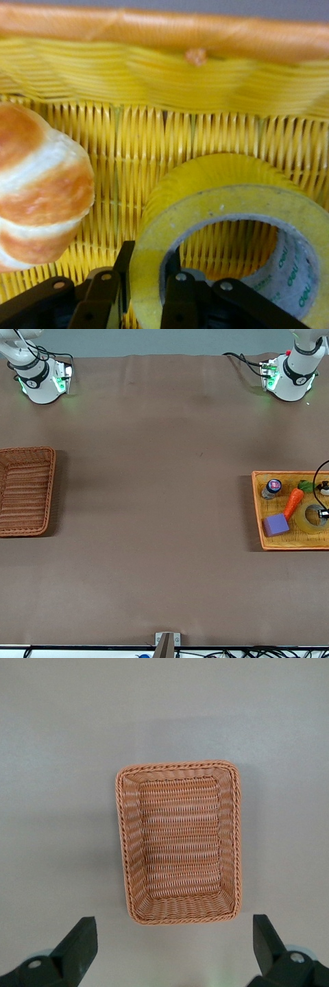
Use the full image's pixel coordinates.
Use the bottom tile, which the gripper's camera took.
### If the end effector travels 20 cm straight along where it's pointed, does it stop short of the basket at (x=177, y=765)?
yes

